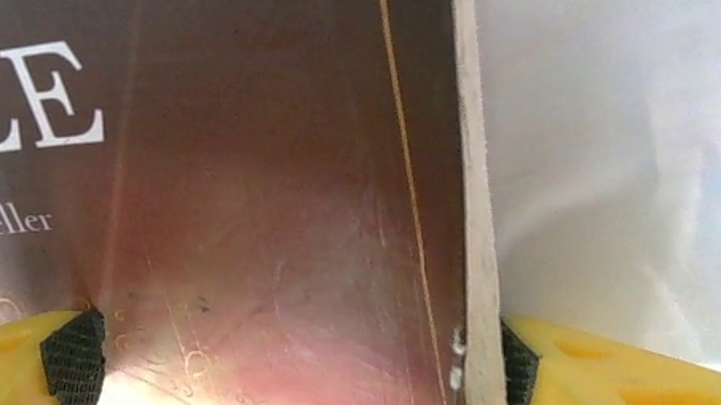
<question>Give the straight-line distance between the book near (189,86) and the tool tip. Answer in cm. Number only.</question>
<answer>4.4</answer>
